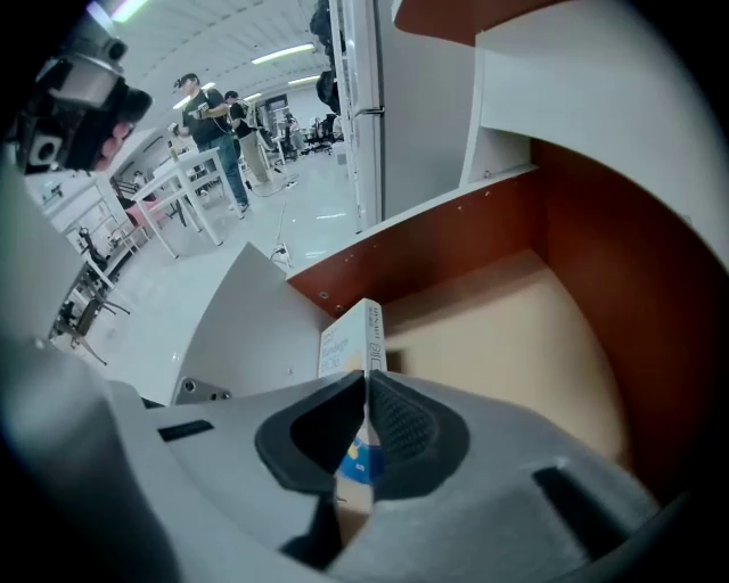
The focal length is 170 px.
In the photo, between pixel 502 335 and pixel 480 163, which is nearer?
pixel 480 163

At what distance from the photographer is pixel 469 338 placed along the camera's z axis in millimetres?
144

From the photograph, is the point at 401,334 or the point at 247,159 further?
the point at 247,159

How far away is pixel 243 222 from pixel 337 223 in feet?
3.838

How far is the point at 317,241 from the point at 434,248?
1.168 m

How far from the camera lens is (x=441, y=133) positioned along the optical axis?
14.01 inches

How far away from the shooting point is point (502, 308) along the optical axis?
0.456ft

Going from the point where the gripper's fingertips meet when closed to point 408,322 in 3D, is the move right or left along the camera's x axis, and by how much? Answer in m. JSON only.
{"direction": "right", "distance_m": 0.055}

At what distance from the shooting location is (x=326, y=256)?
160mm

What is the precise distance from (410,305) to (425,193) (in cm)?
46.3

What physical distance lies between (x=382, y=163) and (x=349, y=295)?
427 mm

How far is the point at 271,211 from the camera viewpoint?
5.530 feet

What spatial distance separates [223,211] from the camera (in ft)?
6.337

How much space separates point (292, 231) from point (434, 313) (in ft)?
4.726

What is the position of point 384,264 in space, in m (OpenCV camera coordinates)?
(0.019, -0.020, 0.166)

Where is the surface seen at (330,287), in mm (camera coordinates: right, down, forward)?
(-37, 3, 185)

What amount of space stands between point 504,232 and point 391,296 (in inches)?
5.39

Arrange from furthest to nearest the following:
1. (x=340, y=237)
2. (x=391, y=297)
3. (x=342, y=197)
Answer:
(x=342, y=197) > (x=340, y=237) > (x=391, y=297)

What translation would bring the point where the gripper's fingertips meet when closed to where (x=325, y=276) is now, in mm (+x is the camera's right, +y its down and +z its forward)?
(-34, -62, 68)

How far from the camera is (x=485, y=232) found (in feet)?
0.452

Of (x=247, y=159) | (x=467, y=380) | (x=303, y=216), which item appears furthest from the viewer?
(x=247, y=159)

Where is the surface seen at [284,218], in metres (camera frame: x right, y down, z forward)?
(-0.796, -0.663, 1.539)

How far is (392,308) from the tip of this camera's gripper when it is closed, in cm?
10.7

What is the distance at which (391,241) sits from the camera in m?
0.149

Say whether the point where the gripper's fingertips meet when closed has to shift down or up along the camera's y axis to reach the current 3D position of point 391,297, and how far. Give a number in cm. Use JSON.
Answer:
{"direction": "up", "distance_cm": 3.8}

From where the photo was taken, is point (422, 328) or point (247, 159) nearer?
point (422, 328)

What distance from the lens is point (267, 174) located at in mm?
2557
